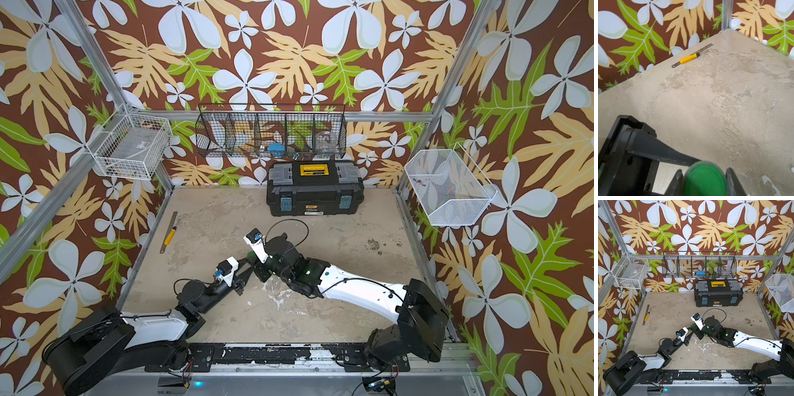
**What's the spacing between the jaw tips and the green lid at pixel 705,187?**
13 mm.

